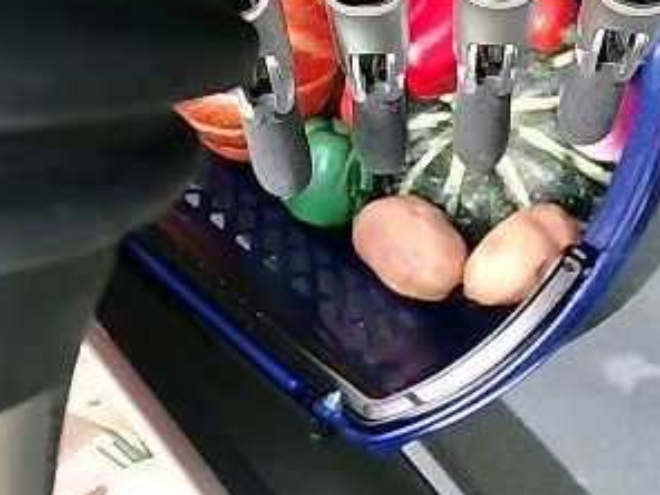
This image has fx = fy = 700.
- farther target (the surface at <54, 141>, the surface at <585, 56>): the surface at <585, 56>
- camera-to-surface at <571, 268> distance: 323 millimetres
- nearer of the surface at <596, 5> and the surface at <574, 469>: the surface at <596, 5>
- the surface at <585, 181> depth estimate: 509 millimetres
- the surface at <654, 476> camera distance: 657 millimetres
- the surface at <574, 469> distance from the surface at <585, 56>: 636 millimetres
